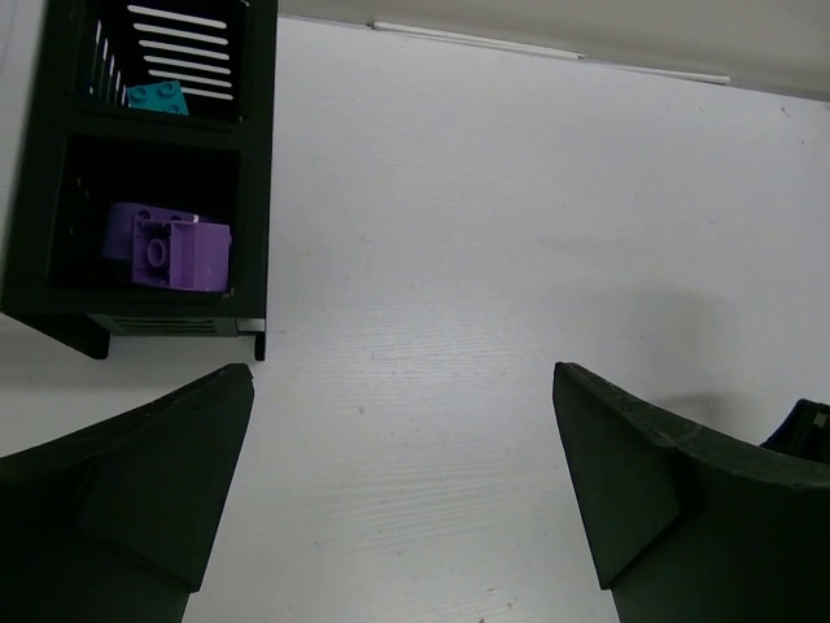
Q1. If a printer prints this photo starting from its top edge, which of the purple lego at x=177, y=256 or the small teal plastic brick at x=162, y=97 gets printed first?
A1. the small teal plastic brick

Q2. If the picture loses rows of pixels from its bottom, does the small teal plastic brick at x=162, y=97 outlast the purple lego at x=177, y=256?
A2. yes

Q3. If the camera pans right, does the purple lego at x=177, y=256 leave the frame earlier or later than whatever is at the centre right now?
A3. earlier

